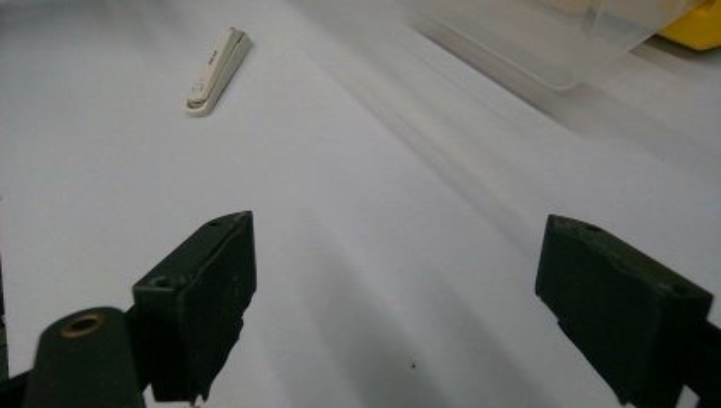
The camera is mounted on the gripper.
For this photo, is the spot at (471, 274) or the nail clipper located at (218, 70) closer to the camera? The spot at (471, 274).
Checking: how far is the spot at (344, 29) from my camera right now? 24 centimeters.
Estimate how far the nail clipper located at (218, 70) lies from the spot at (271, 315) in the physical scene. 16 centimeters.
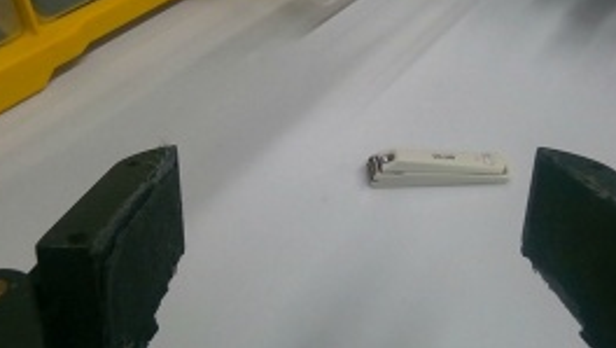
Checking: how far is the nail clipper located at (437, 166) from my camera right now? 24 centimeters.
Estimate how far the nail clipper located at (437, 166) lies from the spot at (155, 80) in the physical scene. 16 centimeters.
